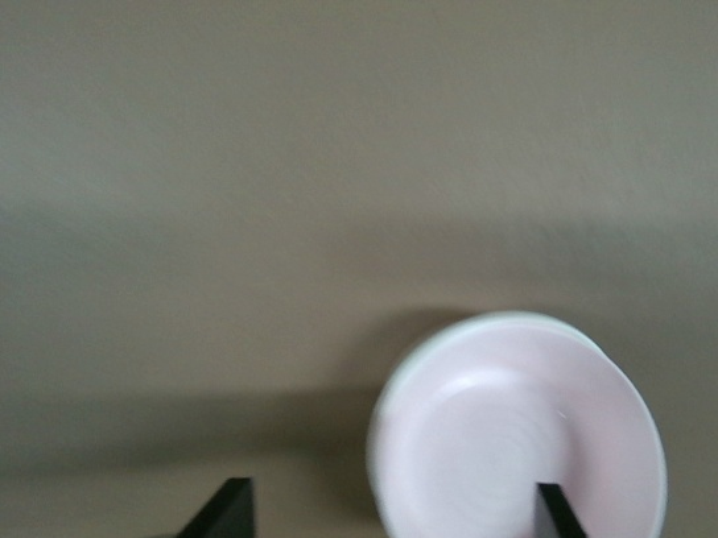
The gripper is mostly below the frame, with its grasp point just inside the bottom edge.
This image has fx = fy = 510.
The side-to-side move that centers the gripper on the white bowl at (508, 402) is 4.9 cm to the right.
Depth-wise, along the approach, the white bowl lies in front of the fingers by 7.9 cm.
